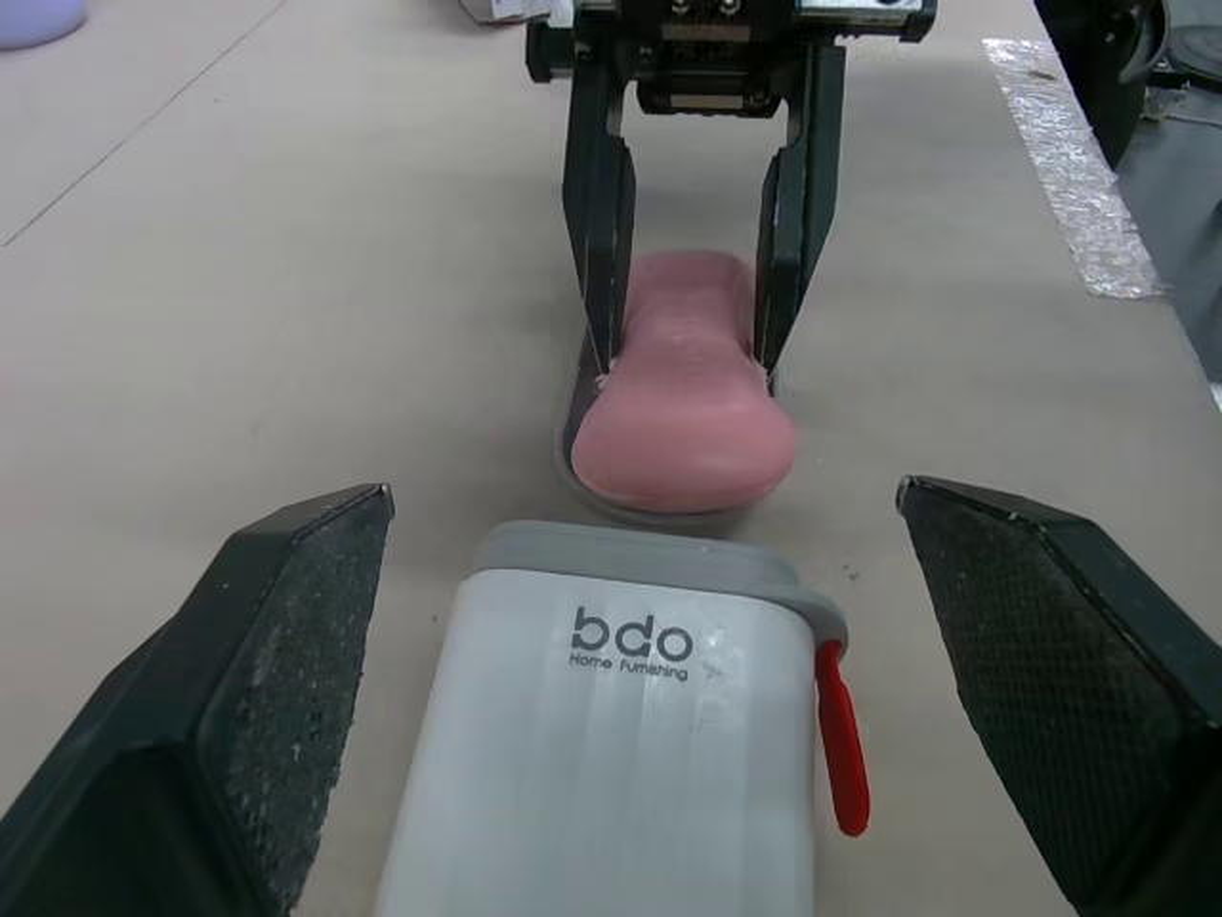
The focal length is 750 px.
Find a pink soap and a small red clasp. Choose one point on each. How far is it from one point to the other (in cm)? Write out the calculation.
Pink soap: at (684, 430), depth: about 15.6 cm
Small red clasp: at (837, 721), depth: about 12.4 cm
Difference in the image plane: about 5.4 cm
Depth difference = 15.6 - 12.4 = 3.2 cm
Total distance = sqrt(difference in the image plane^2 + depth difference^2) = sqrt(5.4^2 + 3.2^2) = 6.3 cm
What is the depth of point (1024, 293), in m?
0.236
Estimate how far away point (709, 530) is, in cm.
18.1
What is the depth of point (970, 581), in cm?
8.3
